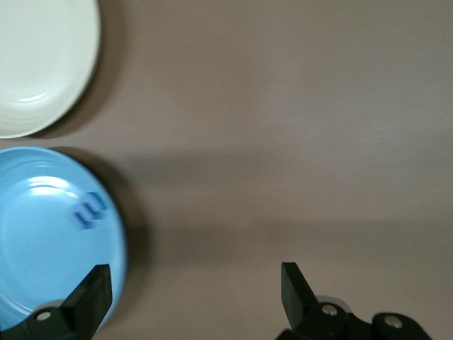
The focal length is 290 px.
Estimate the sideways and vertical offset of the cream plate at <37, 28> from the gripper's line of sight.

left by 0.164 m; up by 0.177 m

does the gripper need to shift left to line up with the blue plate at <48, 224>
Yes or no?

yes

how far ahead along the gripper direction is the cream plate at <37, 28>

0.142 m

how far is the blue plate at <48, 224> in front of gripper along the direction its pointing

0.124 m

